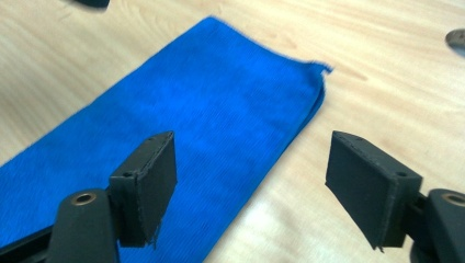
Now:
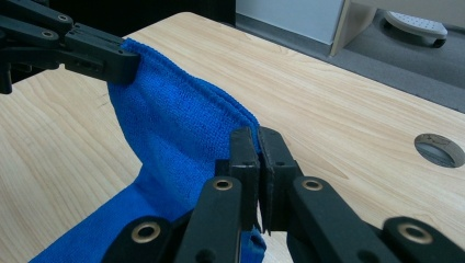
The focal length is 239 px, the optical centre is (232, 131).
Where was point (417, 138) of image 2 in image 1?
[448, 36]
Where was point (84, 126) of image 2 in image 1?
[43, 40]
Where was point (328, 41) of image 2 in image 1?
out of view
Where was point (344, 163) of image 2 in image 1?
[362, 64]
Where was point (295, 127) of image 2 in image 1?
[301, 29]
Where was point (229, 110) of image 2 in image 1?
moved
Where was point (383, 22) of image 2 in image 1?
out of view
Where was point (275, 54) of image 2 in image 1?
out of view
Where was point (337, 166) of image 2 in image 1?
[353, 67]
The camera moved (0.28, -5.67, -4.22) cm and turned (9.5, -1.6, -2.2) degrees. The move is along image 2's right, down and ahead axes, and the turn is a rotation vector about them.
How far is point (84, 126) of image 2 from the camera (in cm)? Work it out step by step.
Same point in image 1: (43, 40)
Lens distortion: small
With the camera's turn undone = (43, 40) rotated by (-9.5, 1.6, 2.2) degrees = (65, 78)
Disparity in y = 78 − 126 = -48 px
Pixels from centre = 78 − 131 = -53 px
Depth = (focal length × move down − pixels from centre × move ahead) ÷ disparity = (239 × (-5.67) − (-53) × (-4.22)) ÷ (-48) = (-1355.13 − 223.66) ÷ (-48) = -1578.79 ÷ (-48) = 32.9 cm
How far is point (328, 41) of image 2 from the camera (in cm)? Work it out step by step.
Same point in image 1: out of view, so can't triangulate
Depth ≈ 142.1 cm
